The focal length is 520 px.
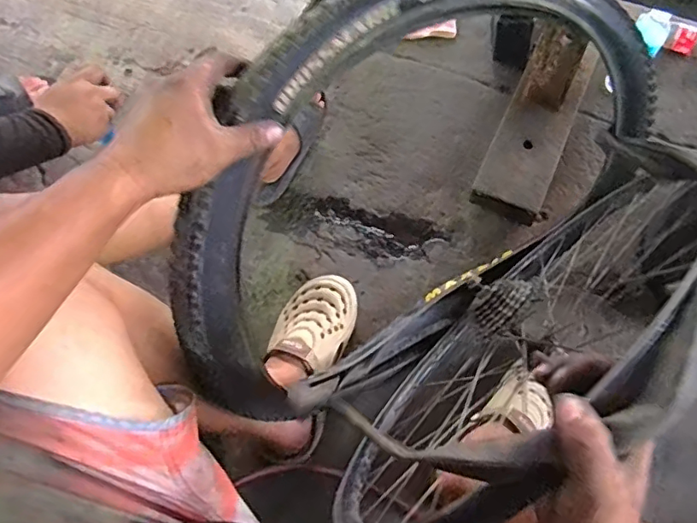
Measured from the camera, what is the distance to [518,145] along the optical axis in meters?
0.91

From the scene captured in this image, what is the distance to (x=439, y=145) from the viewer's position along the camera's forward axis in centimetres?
99.8

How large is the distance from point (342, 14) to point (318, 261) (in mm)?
584

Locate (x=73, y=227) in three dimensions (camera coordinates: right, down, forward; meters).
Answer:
(-0.196, -0.028, 0.412)

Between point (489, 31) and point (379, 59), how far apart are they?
0.27 metres

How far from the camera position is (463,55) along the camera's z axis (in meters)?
1.08

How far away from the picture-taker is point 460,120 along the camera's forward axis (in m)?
1.01

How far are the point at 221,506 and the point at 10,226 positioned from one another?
0.31m

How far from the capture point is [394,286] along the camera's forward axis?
3.101 ft

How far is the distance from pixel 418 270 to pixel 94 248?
606 millimetres

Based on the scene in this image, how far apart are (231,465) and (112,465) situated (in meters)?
0.41

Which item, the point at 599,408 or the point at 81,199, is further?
the point at 81,199

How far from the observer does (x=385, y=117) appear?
1.03m

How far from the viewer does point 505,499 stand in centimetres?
35.6

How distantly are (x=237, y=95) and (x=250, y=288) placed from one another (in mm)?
592

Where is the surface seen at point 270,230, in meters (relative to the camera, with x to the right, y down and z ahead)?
(-0.141, -0.065, 1.026)

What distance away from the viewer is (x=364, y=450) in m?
0.73

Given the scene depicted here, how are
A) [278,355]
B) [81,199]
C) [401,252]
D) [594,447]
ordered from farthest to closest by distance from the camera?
[401,252] > [278,355] > [81,199] > [594,447]

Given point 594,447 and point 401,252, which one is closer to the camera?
point 594,447

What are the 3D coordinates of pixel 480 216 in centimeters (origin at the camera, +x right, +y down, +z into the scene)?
(25.0, -8.6, 94.4)

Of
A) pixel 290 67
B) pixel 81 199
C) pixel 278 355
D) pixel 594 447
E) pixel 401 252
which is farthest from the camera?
pixel 401 252

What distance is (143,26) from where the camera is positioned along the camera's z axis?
178.5cm

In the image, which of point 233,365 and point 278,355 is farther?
point 278,355
